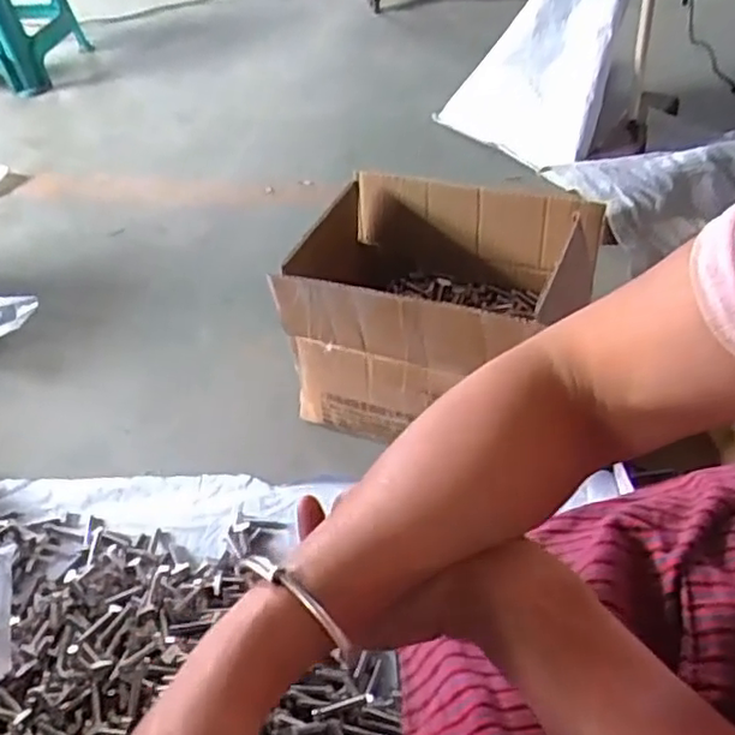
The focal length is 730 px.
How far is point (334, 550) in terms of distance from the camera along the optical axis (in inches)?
11.21

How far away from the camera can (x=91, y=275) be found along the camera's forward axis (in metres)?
1.379

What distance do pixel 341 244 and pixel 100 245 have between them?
0.664 meters

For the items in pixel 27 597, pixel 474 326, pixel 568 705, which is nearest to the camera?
pixel 568 705

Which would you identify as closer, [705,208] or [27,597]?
[27,597]

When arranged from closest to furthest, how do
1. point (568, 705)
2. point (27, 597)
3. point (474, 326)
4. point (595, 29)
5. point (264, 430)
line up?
point (568, 705) < point (474, 326) < point (27, 597) < point (264, 430) < point (595, 29)

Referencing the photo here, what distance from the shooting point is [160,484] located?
0.983 meters

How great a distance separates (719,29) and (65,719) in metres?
1.530

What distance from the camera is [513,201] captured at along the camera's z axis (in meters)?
0.919

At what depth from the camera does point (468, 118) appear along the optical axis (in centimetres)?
156.8

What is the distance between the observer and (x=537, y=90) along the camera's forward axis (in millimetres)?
1487

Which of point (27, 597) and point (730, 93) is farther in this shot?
point (730, 93)

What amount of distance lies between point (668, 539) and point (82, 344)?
102.0cm

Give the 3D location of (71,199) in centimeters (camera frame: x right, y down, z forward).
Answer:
(-62.6, -35.4, 153.8)

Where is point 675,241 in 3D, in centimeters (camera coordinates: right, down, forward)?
(49.5, -20.2, 116.9)

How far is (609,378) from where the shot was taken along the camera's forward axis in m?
0.330

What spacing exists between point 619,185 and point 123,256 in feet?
3.010

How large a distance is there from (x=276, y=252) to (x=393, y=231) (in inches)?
18.54

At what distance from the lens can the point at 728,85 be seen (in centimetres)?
150.9

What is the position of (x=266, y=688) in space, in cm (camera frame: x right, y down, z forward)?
(-3.6, 11.3, 25.6)

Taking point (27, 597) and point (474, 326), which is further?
point (27, 597)

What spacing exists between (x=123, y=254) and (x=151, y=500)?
2.064 ft

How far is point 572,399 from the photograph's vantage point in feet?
1.126
